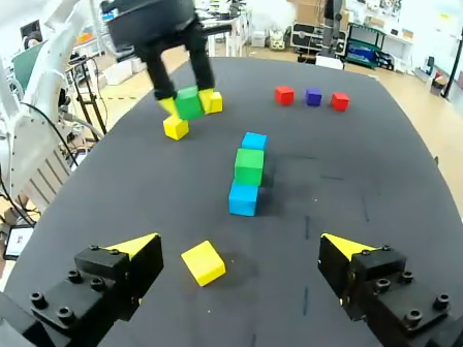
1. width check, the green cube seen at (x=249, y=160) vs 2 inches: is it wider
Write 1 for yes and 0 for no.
0
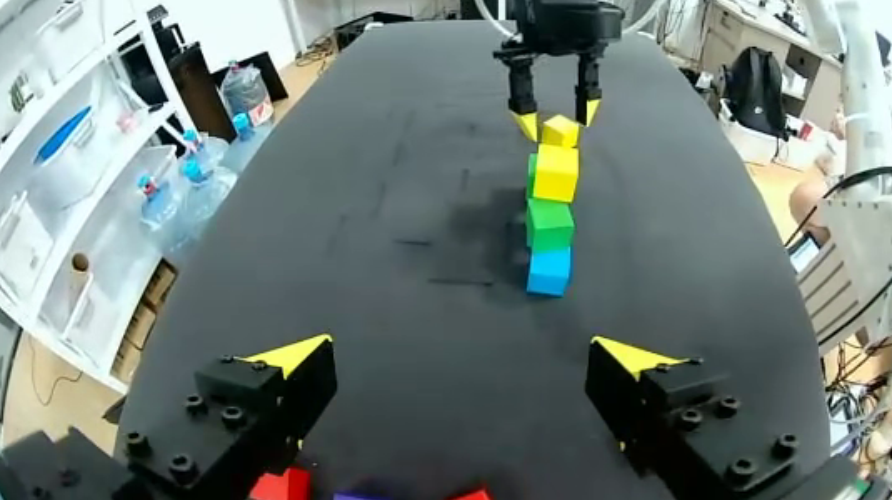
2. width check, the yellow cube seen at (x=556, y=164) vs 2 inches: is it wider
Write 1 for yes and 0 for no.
0
